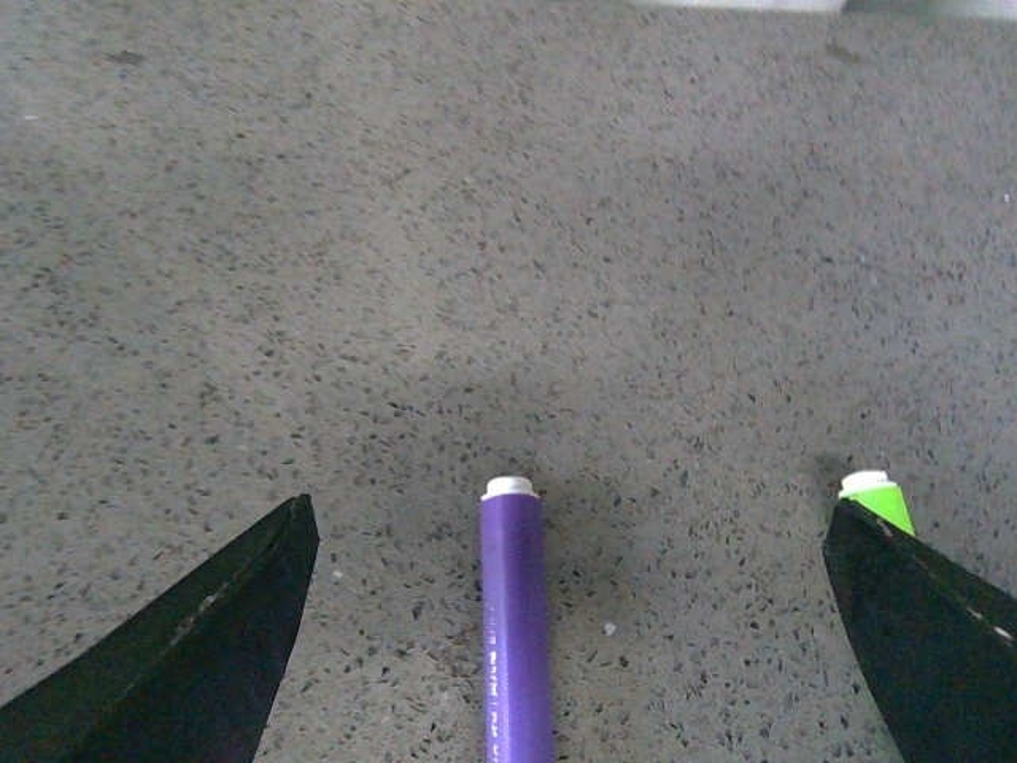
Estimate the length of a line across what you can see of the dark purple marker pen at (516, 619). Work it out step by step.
Real span ≈ 1.5 cm
Edge pixels: (484, 621), (546, 619)
Span in the image = √((546 − 484)² + (621 − 619)²) = 62 px
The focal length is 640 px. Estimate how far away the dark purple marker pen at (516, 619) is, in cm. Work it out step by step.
Depth = focal length × real span / span in the image = 640 × 1.5 / 62 = 15.5 cm
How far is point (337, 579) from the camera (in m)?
0.160
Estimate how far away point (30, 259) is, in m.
0.196
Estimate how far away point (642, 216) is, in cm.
21.6
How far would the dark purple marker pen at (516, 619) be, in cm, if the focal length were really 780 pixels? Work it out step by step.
Depth = focal length × real span / span in the image = 780 × 1.5 / 62 = 18.9 cm
